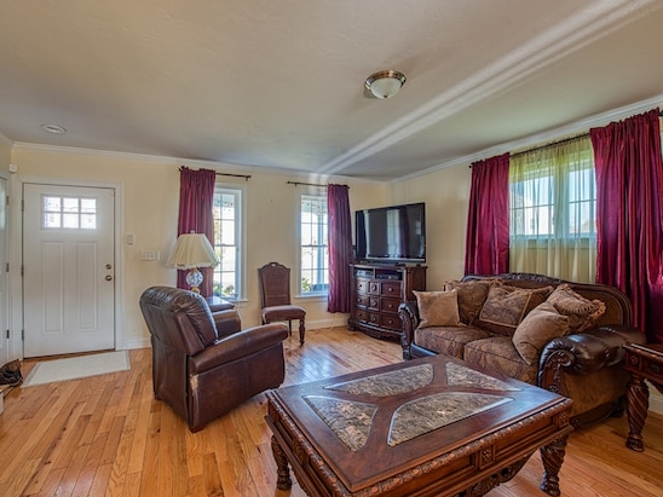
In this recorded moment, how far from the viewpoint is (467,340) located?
278 cm

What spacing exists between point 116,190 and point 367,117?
3.07 metres

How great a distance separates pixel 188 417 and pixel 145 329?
7.37 feet

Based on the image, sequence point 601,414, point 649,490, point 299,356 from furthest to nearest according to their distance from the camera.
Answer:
point 299,356
point 601,414
point 649,490

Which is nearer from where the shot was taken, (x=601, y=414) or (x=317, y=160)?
(x=601, y=414)

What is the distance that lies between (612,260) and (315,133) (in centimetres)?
280

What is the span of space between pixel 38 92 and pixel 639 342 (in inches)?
184

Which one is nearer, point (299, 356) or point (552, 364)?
point (552, 364)

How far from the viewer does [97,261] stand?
3646mm

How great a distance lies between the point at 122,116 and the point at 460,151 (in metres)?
3.59

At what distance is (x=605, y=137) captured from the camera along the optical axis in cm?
285

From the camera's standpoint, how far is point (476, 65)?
7.03ft

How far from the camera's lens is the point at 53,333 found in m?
3.47

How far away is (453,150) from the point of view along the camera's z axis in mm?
3924

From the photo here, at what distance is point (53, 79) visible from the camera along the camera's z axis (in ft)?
6.81

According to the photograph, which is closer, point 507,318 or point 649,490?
point 649,490

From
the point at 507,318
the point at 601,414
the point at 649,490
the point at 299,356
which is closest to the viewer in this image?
the point at 649,490

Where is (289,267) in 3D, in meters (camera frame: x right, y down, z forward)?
(-0.64, 0.29, 4.78)

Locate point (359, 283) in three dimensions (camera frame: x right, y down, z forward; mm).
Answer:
(399, 523, 4813)

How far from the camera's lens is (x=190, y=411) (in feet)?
6.94

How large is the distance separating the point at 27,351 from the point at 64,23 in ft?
11.7

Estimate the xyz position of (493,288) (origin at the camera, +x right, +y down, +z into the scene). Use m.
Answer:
(1.54, 0.39, 3.23)

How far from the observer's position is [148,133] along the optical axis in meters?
3.13
